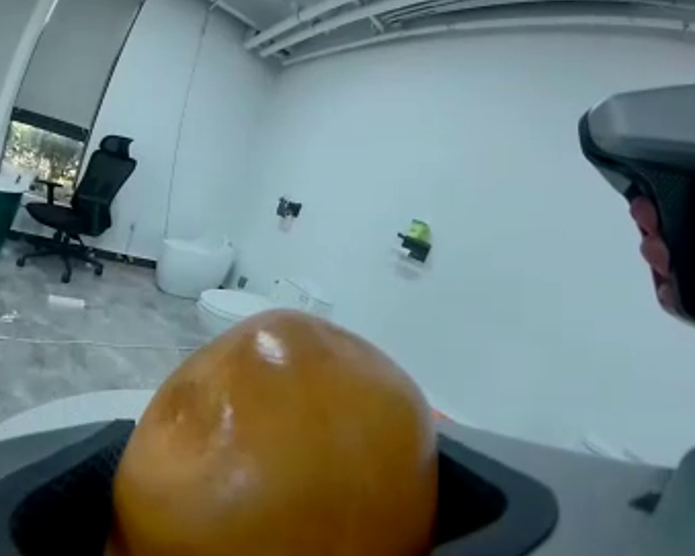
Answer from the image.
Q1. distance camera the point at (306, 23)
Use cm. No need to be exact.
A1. About 220 cm.

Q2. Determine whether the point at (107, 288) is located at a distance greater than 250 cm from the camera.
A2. No.

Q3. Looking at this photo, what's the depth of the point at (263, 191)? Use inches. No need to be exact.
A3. About 104 in.

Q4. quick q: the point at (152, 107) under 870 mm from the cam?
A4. No.

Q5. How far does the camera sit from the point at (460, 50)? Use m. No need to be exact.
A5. About 1.70 m.

